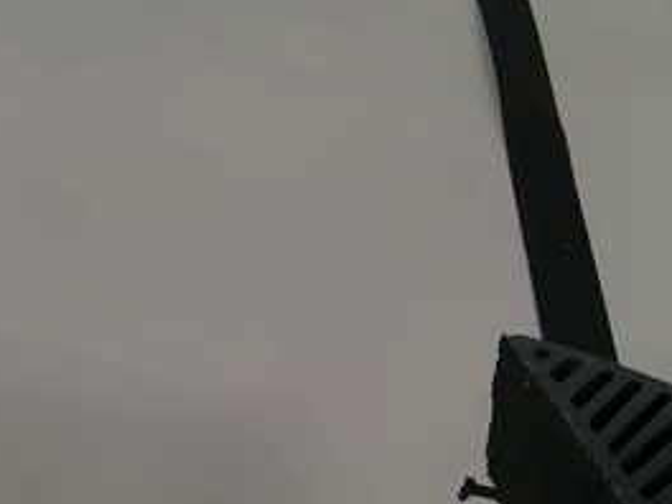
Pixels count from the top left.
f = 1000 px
The z-distance from the camera to the surface at (316, 19) is 48 cm.
Comparing the surface at (19, 70) and the surface at (82, 339), the more distant object is the surface at (19, 70).
Comparing the surface at (446, 171) with the surface at (393, 380), the nearer to the camera is the surface at (393, 380).
